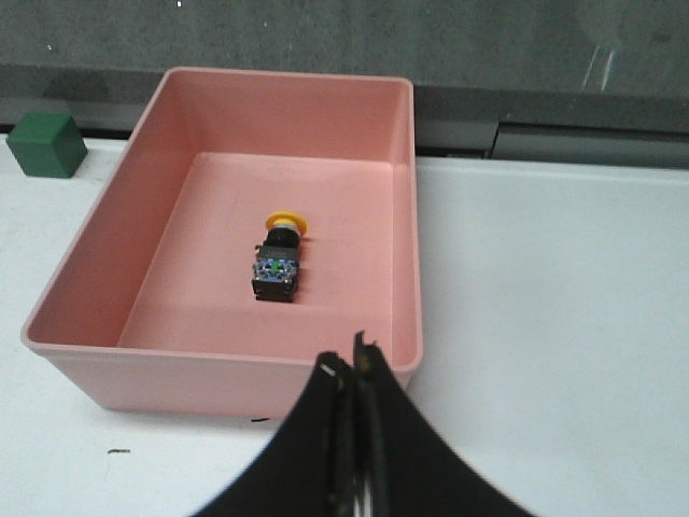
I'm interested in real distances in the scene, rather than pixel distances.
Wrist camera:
- straight-line distance the spot at <632, 277> to the spot at <41, 64>: 0.60 m
- the spot at <162, 459> ↔ the spot at <562, 193> distance: 0.44 m
- the spot at <41, 64> depth estimate: 0.53 m
- front-most of the spot at <378, 73>, the spot at <162, 459>: the spot at <162, 459>
- straight-line distance the spot at <148, 150> to the spot at <409, 488>: 0.45 m
- lens-to-spot at <148, 150> distance: 0.46 m
- depth reading for the spot at <409, 488>: 0.07 m
